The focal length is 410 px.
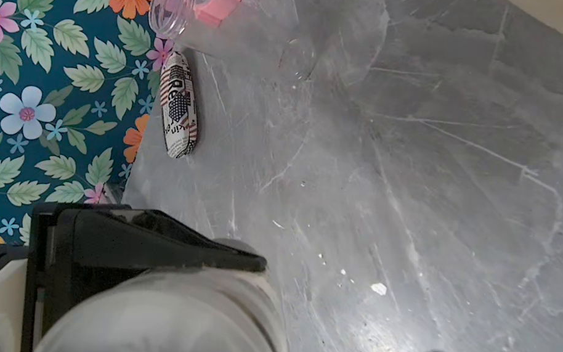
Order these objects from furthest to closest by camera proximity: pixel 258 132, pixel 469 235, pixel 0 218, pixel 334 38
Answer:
pixel 0 218
pixel 258 132
pixel 334 38
pixel 469 235

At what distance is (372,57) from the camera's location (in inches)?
16.22

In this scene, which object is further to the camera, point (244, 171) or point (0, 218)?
point (0, 218)

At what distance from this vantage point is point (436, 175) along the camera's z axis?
1.186 feet

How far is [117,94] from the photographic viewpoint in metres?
0.716

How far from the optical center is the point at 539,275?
1.025ft

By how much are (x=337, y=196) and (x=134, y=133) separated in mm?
496

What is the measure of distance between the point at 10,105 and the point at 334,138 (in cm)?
53.3

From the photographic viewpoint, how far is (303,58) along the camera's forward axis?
0.469 m

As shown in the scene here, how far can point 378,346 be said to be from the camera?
0.376 meters

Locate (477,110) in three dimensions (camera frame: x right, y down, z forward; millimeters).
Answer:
(144, -48, 347)

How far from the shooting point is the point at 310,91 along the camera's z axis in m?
0.459

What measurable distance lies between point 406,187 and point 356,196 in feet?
0.152

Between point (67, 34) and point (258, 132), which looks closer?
point (258, 132)

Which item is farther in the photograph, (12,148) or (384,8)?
(12,148)

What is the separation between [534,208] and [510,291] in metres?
0.055

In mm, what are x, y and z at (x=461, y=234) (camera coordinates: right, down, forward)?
(128, 38, 345)

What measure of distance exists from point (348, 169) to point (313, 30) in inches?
6.13

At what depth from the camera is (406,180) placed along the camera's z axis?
37.7cm

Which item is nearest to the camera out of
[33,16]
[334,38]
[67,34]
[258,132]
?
[334,38]

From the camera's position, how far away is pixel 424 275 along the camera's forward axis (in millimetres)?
359

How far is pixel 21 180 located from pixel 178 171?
12.58 inches

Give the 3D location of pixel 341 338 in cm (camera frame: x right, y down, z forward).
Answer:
(4.9, 13.3, 39.9)
